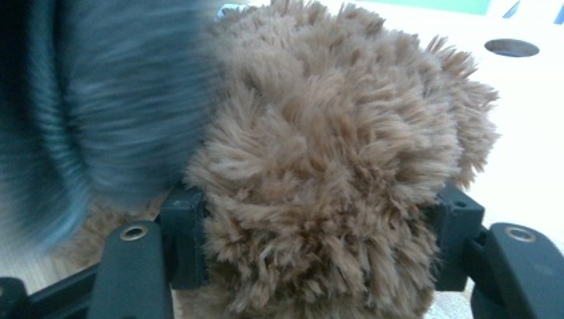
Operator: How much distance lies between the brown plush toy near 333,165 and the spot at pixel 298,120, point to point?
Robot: 1.4 cm
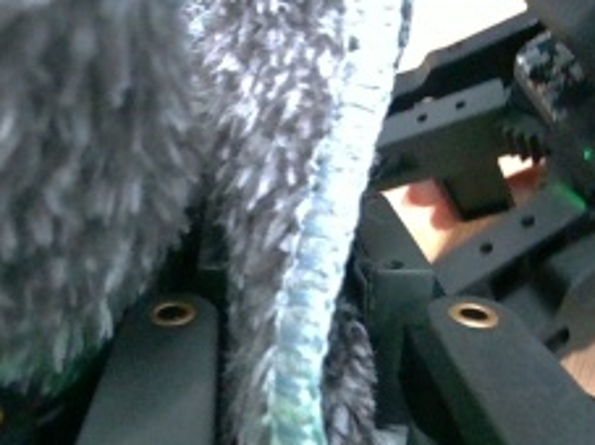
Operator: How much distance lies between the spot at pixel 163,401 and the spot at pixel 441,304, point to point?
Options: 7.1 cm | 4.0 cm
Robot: 4.0 cm
